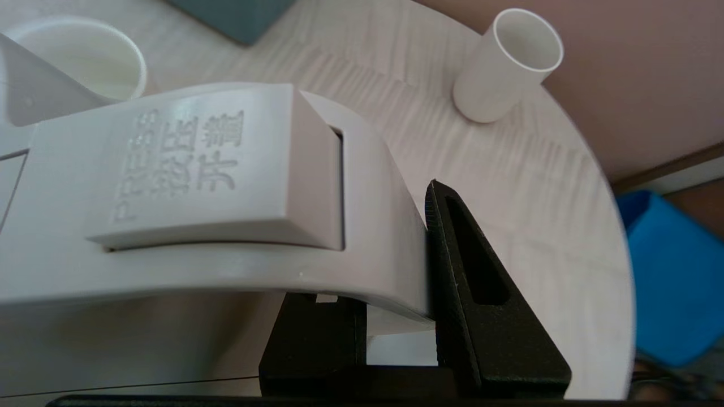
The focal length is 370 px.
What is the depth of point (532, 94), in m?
0.46
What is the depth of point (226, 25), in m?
0.37
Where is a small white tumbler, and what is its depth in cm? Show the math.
Pixel: (509, 63)
Edge pixels: (476, 47), (532, 88)
Apparent span = √((532 − 476)² + (88 − 47)²) = 69 px
Actual span ≈ 6.9 cm
Depth = focal length × actual span ÷ apparent span = 370 × 6.9 ÷ 69 = 37.0 cm
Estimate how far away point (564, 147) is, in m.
0.44
